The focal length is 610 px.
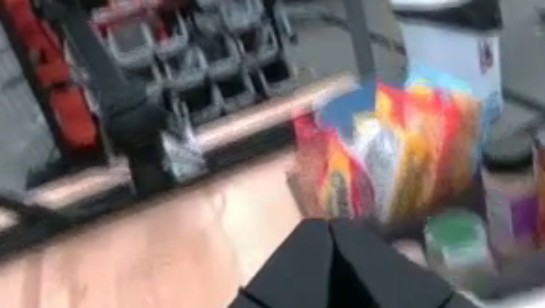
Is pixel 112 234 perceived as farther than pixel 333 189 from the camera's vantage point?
Yes

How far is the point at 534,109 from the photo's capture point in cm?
251.7

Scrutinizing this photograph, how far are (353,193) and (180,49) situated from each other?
201.8 centimetres

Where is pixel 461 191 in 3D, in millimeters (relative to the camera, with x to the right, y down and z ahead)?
(199, 39, 635)

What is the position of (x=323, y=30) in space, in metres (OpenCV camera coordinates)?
(0.344, -0.830, 4.037)

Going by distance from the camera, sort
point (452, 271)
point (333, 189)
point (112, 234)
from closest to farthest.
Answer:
point (452, 271)
point (333, 189)
point (112, 234)

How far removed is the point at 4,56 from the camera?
2638 mm

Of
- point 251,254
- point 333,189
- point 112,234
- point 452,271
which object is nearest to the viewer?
point 452,271

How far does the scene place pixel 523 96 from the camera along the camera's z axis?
263.6cm

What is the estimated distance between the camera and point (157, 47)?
250.3 centimetres

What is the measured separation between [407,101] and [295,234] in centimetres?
57.9

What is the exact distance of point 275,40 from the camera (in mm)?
2544

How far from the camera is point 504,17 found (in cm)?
350.4

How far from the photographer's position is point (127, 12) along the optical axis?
2458mm

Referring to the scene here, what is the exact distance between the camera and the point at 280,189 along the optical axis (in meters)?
0.821

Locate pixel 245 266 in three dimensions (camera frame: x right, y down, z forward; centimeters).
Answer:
(-3.1, 12.8, 69.4)

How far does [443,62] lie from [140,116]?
5.695 feet

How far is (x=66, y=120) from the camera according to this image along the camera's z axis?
2.777m

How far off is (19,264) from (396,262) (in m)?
0.844

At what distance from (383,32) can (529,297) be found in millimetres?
3276

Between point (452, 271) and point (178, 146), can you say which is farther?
point (178, 146)

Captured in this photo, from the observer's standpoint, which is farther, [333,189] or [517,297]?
[333,189]

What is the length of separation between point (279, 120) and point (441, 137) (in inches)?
16.71
